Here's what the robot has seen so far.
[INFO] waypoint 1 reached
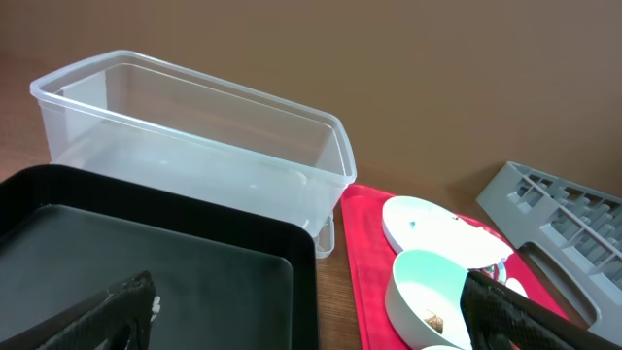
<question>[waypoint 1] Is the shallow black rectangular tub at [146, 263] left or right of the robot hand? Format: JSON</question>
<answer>{"answer": "left"}</answer>
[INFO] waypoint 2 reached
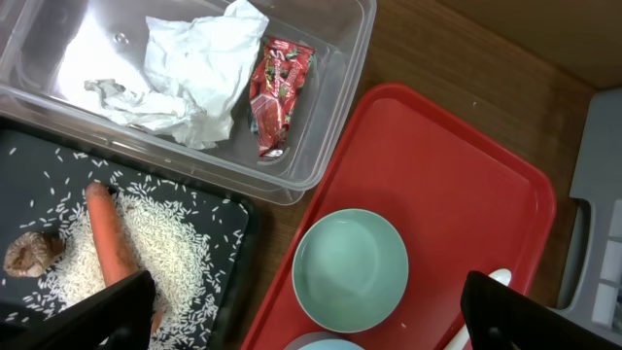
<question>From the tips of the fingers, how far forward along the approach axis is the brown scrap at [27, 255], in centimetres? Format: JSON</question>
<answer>{"answer_cm": 13.6}</answer>
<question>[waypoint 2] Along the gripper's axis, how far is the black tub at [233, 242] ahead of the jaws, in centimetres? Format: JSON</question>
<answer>{"answer_cm": 19.3}</answer>
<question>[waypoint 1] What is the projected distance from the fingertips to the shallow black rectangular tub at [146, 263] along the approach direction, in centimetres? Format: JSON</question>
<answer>{"answer_cm": 14.7}</answer>
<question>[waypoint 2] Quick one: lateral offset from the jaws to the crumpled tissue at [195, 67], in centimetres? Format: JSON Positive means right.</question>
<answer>{"right_cm": -11.2}</answer>
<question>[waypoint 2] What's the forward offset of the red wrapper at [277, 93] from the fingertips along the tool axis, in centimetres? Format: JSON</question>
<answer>{"answer_cm": 25.7}</answer>
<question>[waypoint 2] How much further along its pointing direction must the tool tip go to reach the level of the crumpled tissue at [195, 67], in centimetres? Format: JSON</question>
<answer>{"answer_cm": 24.5}</answer>
